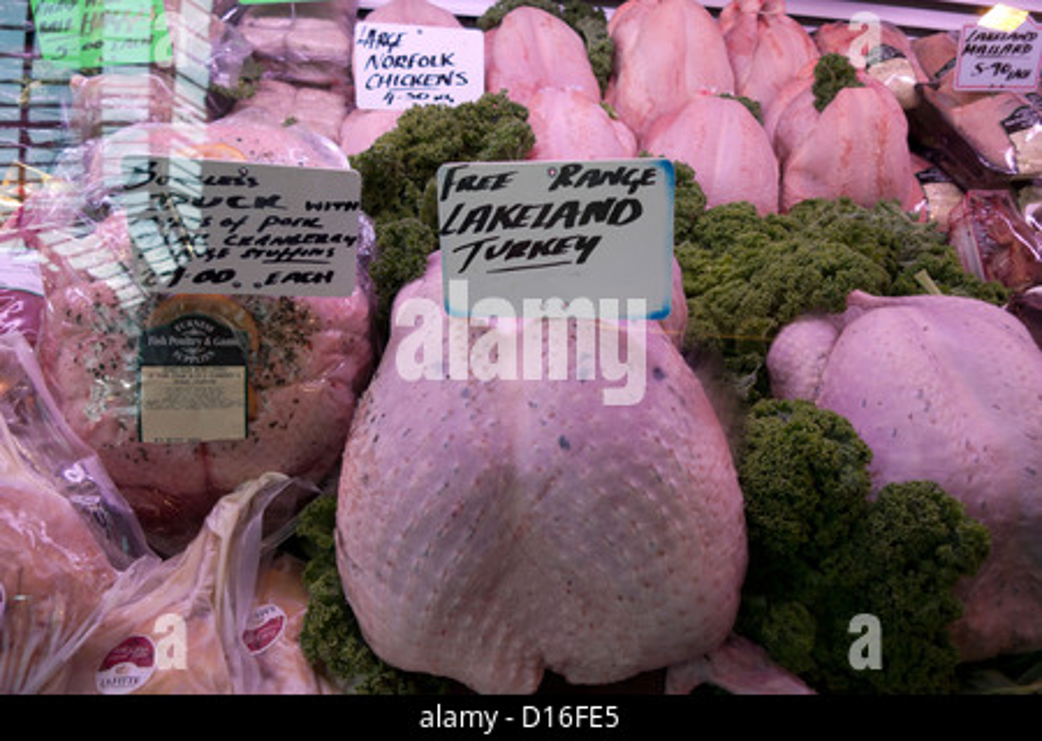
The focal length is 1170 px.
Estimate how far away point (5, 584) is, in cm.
66.9
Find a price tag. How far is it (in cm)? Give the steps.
Position in the image: (241, 228)
Opposite edges: (128, 216), (357, 239)
Size in the image = √((357 − 128)² + (239 − 216)²) = 230 px
Physical size ≈ 15.0 cm
Depth = focal length × physical size / size in the image = 1170 × 15.0 / 230 = 76.3 cm
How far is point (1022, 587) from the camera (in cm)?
74.6
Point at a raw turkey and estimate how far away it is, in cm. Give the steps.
Position in the image: (536, 510)
Opposite edges: (346, 455), (739, 575)
Size in the image = √((739 − 346)² + (575 − 455)²) = 411 px
Physical size ≈ 24.6 cm
Depth = focal length × physical size / size in the image = 1170 × 24.6 / 411 = 70.0 cm
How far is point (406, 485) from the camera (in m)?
0.69
